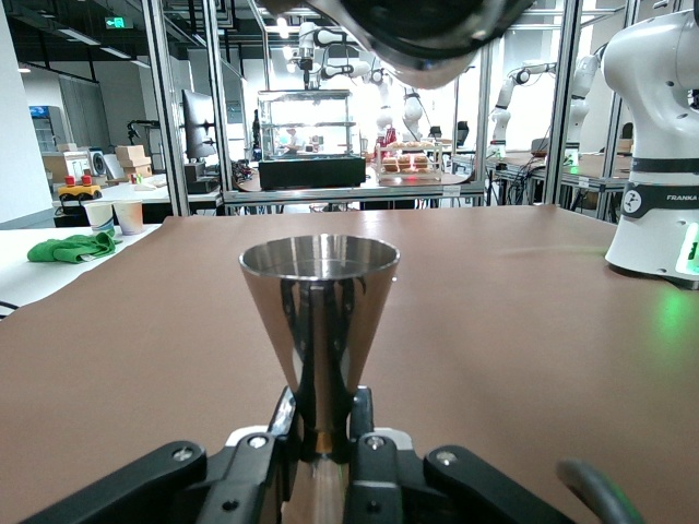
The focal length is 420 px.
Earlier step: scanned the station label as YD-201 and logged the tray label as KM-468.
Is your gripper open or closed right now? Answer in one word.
Closed
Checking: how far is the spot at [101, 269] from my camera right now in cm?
81.5 cm
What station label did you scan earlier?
The station label I scanned was YD-201.
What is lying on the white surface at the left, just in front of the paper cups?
A green cloth
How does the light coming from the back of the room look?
Very bright and washed out
